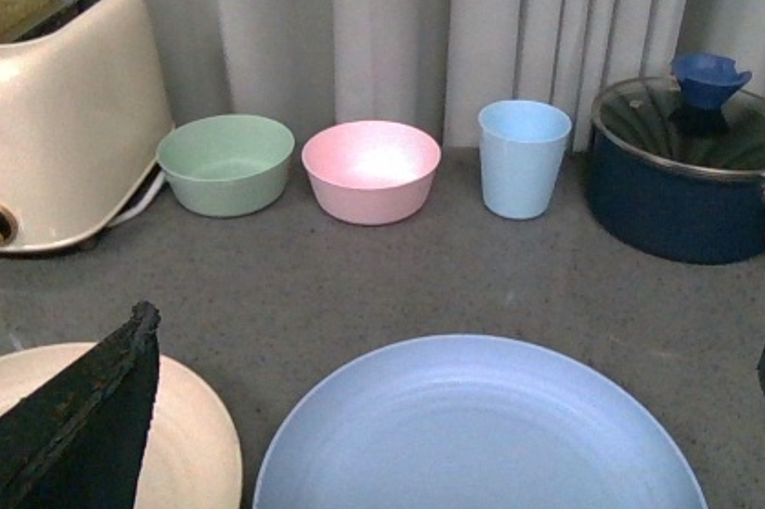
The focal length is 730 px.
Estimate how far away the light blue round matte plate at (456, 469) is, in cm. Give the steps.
Physical size ≈ 22.2 cm
Edges: (262, 470), (690, 470)
Size in pixels = 690 - 262 = 428 px
Distance from the camera = focal length * physical size / size in pixels = 730 * 22.2 / 428 = 37.9 cm
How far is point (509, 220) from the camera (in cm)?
61.6
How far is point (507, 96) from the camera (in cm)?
69.4
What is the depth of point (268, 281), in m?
0.55
